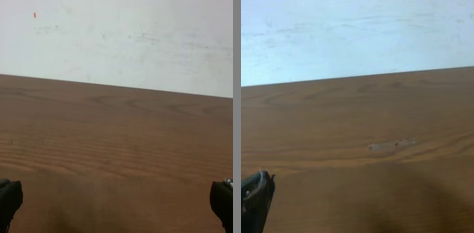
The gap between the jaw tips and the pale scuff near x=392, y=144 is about 11 inches.
